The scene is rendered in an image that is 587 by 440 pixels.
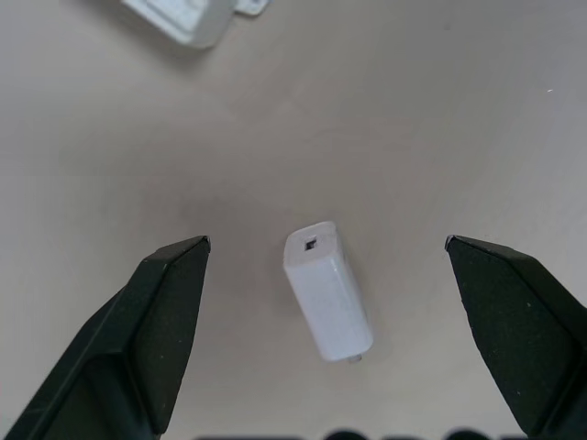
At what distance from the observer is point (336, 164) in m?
0.145

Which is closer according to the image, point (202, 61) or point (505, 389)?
point (505, 389)

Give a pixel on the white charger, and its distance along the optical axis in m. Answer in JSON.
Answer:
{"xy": [327, 291], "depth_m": 0.134}

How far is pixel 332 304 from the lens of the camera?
0.136 m

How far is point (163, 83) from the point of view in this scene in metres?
0.132

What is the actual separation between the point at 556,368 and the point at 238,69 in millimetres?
124

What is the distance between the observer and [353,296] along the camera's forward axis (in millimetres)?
137

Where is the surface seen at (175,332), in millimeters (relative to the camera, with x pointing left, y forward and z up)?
(24, 75, -23)

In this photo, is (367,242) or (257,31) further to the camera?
(367,242)

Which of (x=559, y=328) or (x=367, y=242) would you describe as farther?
(x=367, y=242)

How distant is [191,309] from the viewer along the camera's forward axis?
0.281ft

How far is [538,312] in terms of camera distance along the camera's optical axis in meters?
0.066

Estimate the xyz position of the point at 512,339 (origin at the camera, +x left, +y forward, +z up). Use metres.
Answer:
(-0.045, 0.074, -0.024)

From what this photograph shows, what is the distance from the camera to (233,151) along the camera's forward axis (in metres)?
0.143

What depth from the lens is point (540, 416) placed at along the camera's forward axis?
0.217ft

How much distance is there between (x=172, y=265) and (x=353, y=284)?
80 mm

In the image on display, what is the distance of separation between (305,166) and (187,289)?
0.257 feet

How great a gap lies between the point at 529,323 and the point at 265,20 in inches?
4.63
